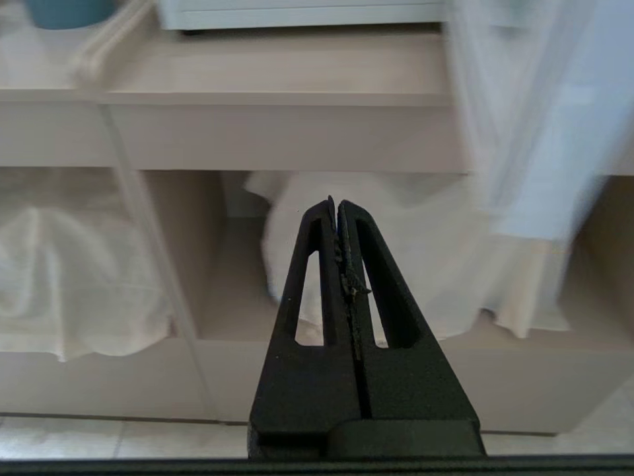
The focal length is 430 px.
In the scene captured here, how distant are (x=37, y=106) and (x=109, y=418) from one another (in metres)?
0.886

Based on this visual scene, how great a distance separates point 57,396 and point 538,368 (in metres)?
1.041

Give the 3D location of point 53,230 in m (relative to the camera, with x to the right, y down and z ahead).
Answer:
(-0.454, -0.013, 0.718)

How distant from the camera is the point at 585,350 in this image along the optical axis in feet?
2.615

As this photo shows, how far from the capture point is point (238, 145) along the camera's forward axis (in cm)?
47.9

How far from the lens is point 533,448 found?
1.023 m

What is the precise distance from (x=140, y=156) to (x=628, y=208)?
857 mm

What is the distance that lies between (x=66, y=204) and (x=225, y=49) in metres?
0.426

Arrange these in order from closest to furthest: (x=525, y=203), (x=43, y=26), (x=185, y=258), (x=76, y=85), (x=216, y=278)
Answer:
(x=525, y=203)
(x=76, y=85)
(x=43, y=26)
(x=185, y=258)
(x=216, y=278)

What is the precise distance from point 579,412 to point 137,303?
97.8 centimetres

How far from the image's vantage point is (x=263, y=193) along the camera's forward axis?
29.00 inches

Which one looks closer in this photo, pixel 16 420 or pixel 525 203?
pixel 525 203

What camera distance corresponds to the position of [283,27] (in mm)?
544

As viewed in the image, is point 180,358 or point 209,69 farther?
point 180,358

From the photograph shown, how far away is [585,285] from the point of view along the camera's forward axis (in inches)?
34.97

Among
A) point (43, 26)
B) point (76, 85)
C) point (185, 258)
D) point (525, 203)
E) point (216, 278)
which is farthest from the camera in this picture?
point (216, 278)

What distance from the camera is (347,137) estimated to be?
47.0 centimetres

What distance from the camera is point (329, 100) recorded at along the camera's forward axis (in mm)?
436

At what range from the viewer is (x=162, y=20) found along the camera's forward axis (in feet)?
1.661

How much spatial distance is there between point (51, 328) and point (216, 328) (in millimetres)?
304

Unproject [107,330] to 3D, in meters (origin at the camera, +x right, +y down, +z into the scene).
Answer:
(-0.388, 0.172, 0.779)

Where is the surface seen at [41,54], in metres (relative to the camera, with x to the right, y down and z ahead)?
(-0.328, -0.219, 0.496)
